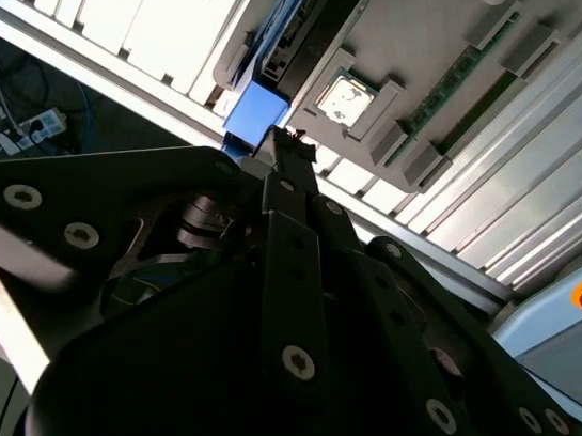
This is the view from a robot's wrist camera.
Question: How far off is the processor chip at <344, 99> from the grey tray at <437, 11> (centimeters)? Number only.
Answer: 8.8

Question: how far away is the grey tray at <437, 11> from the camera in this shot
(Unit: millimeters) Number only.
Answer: 297

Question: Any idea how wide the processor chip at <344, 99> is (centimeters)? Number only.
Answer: 3.3

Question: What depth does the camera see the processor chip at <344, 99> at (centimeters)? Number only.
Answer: 32.1

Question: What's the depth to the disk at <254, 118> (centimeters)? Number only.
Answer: 18.9

